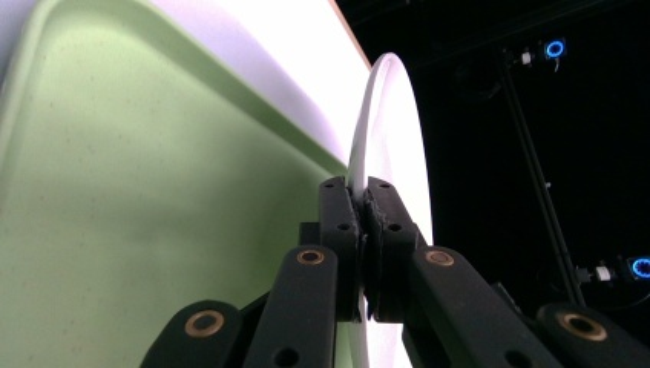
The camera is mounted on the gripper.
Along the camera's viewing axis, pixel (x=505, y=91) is 141.4 centimeters out.
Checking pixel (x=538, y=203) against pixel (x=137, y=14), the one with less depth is pixel (x=137, y=14).
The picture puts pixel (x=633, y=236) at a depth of 112.6 centimeters.
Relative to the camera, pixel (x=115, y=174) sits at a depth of 11.3 centimeters.
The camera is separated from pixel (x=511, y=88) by 139.8 centimeters.
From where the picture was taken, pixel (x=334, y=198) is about 10.4 centimeters away.
